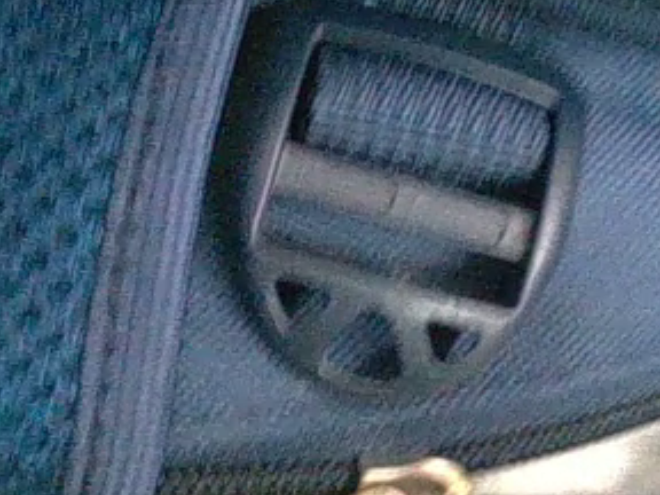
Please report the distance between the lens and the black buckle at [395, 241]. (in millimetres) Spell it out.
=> Ninety-seven millimetres.
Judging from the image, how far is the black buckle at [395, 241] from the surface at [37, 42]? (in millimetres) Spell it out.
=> Forty millimetres.
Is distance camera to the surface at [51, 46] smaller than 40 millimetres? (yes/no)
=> No.
